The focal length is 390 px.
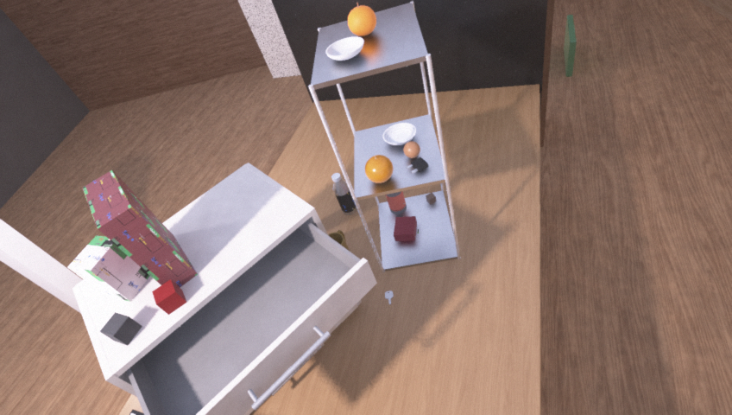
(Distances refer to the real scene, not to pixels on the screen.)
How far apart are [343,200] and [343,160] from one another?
0.334m

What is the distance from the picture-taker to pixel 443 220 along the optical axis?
1.268 metres

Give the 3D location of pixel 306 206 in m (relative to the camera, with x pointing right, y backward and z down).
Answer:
(-0.132, -0.880, -0.003)

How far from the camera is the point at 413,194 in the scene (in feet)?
4.590

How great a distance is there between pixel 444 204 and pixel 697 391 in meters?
1.062

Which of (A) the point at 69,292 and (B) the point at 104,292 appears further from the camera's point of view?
(A) the point at 69,292

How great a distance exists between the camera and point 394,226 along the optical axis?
4.120ft

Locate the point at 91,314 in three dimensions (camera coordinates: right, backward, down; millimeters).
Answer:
(-574, -821, 223)

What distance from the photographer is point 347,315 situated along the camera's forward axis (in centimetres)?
110.4

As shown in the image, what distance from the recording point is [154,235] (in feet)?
2.378

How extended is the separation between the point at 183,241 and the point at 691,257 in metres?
1.934

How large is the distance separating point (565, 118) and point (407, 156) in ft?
6.113

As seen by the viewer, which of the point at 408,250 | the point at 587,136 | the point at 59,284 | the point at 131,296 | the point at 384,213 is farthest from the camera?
the point at 587,136

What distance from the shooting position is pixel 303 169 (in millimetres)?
1667

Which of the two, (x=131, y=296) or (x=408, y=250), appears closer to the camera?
(x=131, y=296)

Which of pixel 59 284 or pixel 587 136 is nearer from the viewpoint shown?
pixel 59 284

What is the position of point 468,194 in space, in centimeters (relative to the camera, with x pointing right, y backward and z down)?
(34.6, -132.9, -4.2)

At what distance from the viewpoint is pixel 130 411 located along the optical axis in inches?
43.09

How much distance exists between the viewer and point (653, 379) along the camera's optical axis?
54.50 inches

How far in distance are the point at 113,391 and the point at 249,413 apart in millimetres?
1375

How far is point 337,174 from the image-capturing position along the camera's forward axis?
1.314 metres

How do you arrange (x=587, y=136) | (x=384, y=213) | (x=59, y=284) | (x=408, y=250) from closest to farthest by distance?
(x=408, y=250) → (x=384, y=213) → (x=59, y=284) → (x=587, y=136)

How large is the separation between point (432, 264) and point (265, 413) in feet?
1.970
